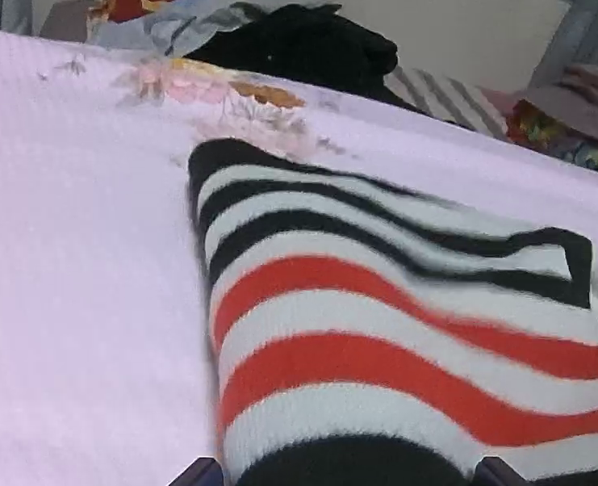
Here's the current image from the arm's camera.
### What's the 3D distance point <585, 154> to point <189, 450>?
1.303m or so.

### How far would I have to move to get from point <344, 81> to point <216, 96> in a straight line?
Roughly 0.745m in a straight line.

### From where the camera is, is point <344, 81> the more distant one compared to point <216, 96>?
yes

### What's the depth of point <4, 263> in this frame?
It's about 0.235m away.

